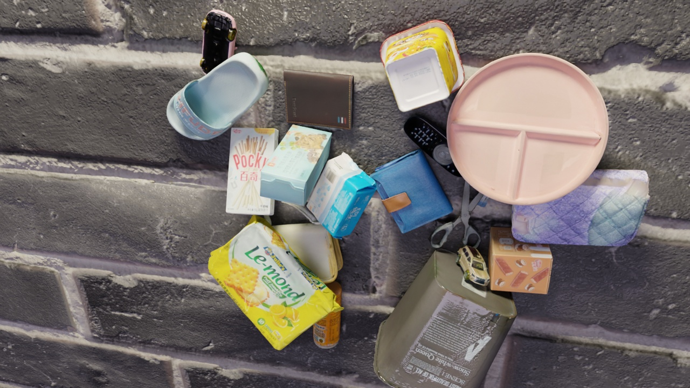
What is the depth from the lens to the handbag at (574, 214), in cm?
80.3
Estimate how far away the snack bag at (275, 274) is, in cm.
93.9
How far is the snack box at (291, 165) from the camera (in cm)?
82.4
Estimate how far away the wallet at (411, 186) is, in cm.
88.4
